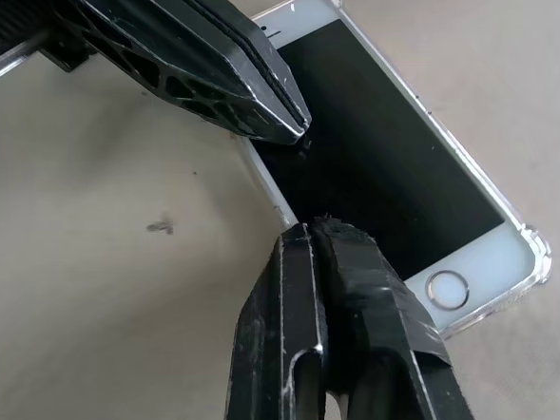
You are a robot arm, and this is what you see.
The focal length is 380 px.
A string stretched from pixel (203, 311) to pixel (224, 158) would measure 4.7 centimeters.
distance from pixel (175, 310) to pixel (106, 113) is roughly 7.2 centimeters
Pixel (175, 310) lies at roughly 10.5 centimeters from the camera.
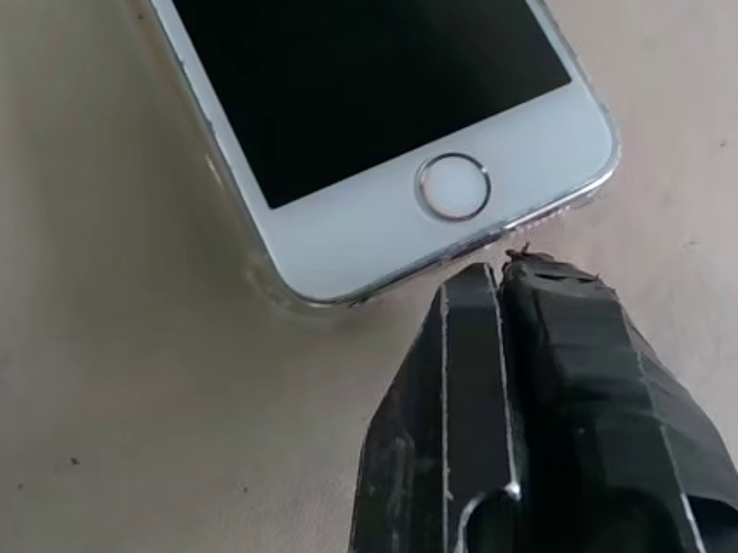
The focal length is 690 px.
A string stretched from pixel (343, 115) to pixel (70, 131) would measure 4.3 centimeters.
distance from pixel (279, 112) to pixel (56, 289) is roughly 4.2 centimeters
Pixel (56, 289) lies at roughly 10.4 centimeters from the camera.
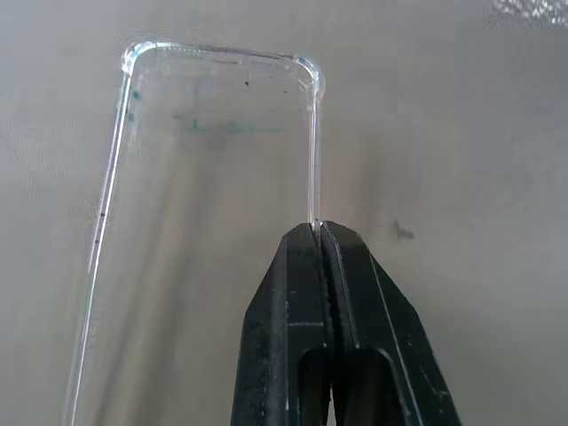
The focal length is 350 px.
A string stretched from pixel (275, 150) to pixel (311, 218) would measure 2.8 centimeters.
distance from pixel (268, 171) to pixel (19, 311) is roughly 8.2 centimeters
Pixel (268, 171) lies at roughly 12.3 centimeters from the camera.
